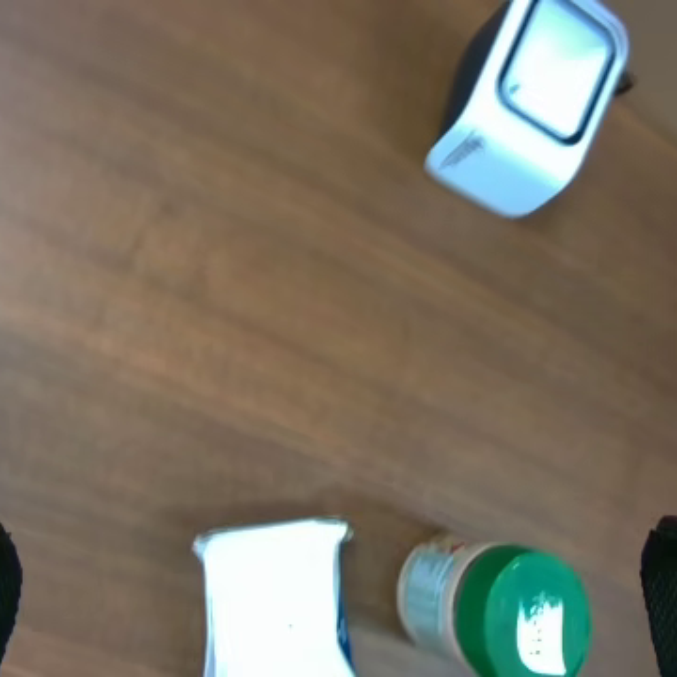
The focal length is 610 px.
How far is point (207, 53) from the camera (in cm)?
37.3
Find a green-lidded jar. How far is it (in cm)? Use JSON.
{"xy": [489, 595], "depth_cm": 28.1}
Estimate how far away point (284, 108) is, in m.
0.388
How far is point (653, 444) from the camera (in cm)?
46.1
